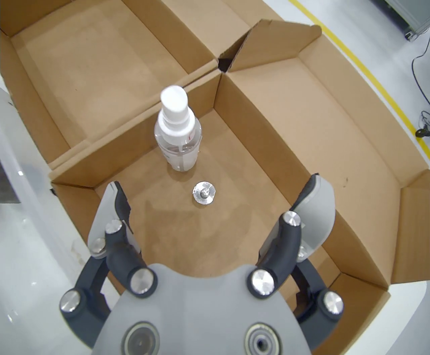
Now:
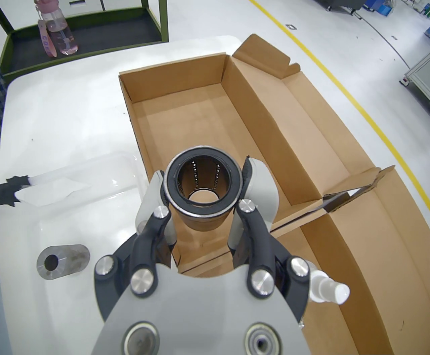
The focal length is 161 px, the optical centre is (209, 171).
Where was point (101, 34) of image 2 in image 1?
out of view
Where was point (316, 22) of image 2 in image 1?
out of view
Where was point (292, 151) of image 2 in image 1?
[178, 18]
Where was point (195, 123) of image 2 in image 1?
[80, 34]
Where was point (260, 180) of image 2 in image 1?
moved
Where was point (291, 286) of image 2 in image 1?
on the gripper
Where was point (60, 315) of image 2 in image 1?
out of view
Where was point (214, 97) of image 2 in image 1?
[100, 2]
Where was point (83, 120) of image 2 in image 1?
out of view
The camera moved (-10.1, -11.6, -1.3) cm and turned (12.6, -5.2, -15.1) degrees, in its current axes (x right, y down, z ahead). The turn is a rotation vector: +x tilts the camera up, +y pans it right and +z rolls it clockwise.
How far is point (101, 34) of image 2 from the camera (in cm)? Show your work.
Match in image 1: out of view, so can't triangulate
Depth ≈ 68.5 cm
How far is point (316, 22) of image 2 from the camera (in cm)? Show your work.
Match in image 1: out of view, so can't triangulate
Depth ≈ 208.1 cm
